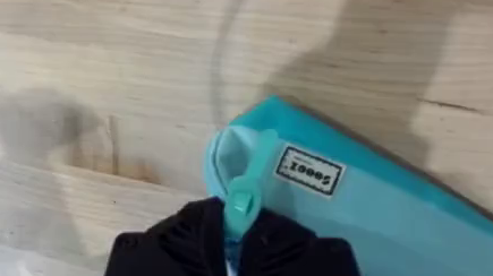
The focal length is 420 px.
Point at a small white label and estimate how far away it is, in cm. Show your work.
Location: (306, 169)
Edge pixels: (280, 159), (337, 181)
Apparent size = √((337 - 280)² + (181 - 159)²) = 61 px
Actual size ≈ 3.1 cm
Distance from the camera = focal length × actual size / apparent size = 420 × 3.1 / 61 = 21.3 cm
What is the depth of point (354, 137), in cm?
25.7
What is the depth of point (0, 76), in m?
0.31
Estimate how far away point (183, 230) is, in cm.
17.0
